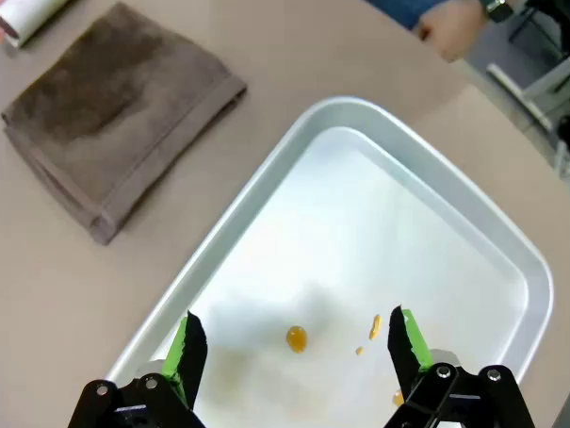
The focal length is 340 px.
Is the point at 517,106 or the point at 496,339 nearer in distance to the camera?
the point at 496,339

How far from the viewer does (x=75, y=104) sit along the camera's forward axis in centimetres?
24.0

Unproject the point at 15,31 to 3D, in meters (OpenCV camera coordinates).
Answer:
(-0.255, -0.174, 0.219)

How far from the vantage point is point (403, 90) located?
0.973ft

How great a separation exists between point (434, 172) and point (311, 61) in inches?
5.70

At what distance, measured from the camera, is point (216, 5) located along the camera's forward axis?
11.26 inches

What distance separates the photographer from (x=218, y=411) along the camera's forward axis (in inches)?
8.82

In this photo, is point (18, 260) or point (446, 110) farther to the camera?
point (446, 110)

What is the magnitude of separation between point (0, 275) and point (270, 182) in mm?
244

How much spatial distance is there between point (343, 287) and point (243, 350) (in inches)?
3.46

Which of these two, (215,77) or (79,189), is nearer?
(79,189)

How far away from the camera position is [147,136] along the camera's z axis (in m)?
0.24

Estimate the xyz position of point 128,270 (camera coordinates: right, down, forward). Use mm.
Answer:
(-116, 41, 235)

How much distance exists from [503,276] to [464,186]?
0.10 meters

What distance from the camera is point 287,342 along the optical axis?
24.1 centimetres

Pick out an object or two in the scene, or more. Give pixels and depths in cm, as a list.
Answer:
- silver tray [264, 187]: 24.2 cm

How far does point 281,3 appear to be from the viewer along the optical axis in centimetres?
29.6

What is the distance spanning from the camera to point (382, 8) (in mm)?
394
